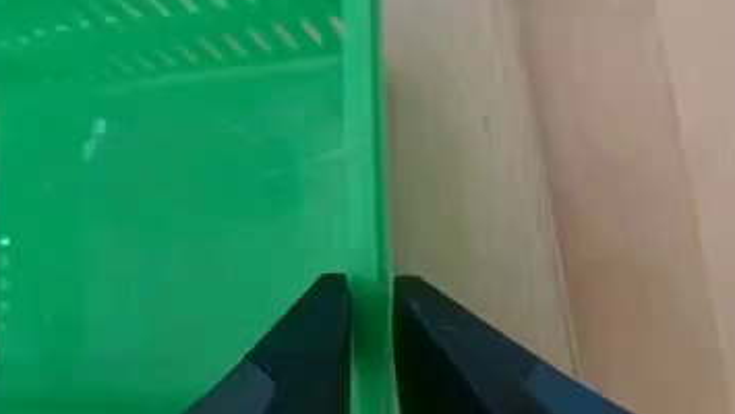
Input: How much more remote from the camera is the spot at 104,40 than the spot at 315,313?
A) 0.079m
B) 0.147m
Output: A
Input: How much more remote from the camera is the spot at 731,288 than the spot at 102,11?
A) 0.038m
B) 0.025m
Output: A
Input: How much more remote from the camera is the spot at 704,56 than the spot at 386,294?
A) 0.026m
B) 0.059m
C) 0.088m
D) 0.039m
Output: C
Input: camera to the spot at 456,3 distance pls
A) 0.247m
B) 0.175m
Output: B
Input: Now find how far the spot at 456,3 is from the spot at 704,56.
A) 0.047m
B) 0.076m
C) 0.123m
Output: B
